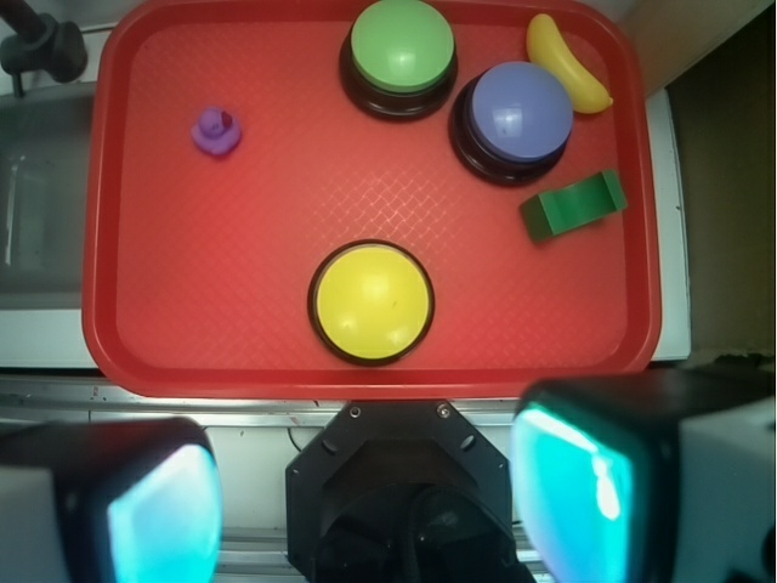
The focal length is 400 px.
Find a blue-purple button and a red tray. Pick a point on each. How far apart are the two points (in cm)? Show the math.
Blue-purple button: at (519, 109), depth ~ 25.7 cm
Red tray: at (366, 380), depth ~ 27.0 cm
Gap in the image plane ~ 20.5 cm
Depth gap = 27.0 - 25.7 = 1.3 cm
Distance = sqrt(gap in the image plane**2 + depth gap**2) = sqrt(20.5**2 + 1.3**2) = 20.5 cm
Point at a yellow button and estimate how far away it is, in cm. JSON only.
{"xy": [370, 303], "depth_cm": 24.6}
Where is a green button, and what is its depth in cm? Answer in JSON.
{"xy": [403, 46], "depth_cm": 26.0}
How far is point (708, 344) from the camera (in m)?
0.280
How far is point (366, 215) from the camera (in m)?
0.284
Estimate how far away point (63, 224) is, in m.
0.281
